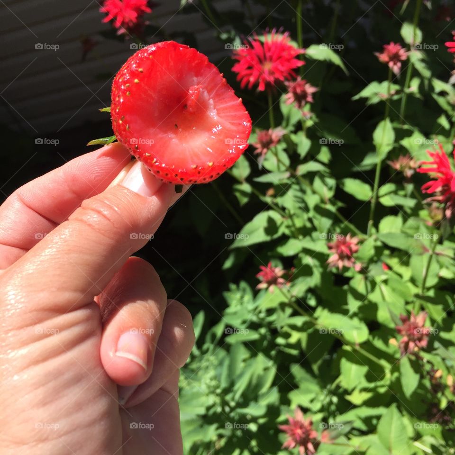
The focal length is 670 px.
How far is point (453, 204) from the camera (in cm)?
48.0
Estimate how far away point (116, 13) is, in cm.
59.6
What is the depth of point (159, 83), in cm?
40.7
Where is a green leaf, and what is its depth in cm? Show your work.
Position in the image: (342, 326)
Opposite edges: (314, 314), (368, 336)
Size in pixels = sqrt((368 - 314)**2 + (336 - 314)**2) = 58 px
Real size ~ 5.0 cm
Depth = focal length * real size / size in pixels = 670 * 5.0 / 58 = 57.8 cm
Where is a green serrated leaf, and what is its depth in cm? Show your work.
Position in the image: (325, 55)
Opposite edges: (307, 47), (348, 73)
Size in pixels = sqrt((348 - 307)**2 + (73 - 47)**2) = 49 px
Real size ~ 4.3 cm
Depth = focal length * real size / size in pixels = 670 * 4.3 / 49 = 58.8 cm
